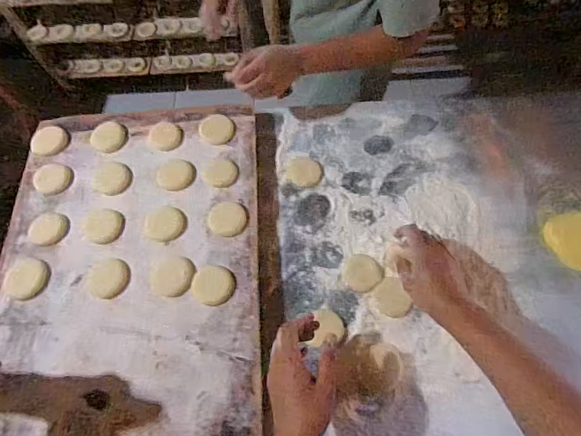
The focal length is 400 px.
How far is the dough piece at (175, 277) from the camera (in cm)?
66.2
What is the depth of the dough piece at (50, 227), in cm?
69.6
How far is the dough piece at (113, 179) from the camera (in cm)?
74.3
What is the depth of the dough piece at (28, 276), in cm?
66.2
